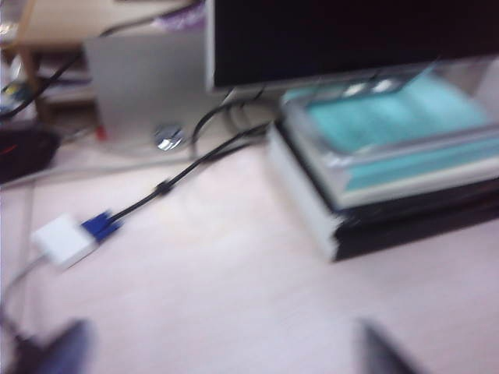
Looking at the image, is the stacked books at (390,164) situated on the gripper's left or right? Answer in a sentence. From the hand's current position, the stacked books at (390,164) is to the right.
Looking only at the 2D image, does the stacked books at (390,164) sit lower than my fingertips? No.
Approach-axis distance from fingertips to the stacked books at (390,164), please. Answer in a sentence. To be level with the stacked books at (390,164), the gripper must still advance 30.2 cm.
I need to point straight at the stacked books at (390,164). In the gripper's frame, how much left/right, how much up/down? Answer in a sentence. The gripper should go 15.8 cm to the right and 9.2 cm down.
